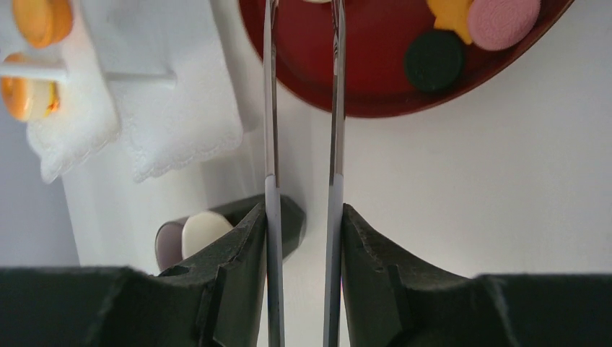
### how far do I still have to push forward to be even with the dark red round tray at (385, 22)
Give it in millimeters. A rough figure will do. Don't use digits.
One hundred ninety-one millimetres

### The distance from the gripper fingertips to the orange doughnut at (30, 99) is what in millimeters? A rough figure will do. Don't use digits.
Three hundred thirty-two millimetres

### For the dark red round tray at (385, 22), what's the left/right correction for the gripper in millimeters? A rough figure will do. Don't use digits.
Right: sixty-nine millimetres

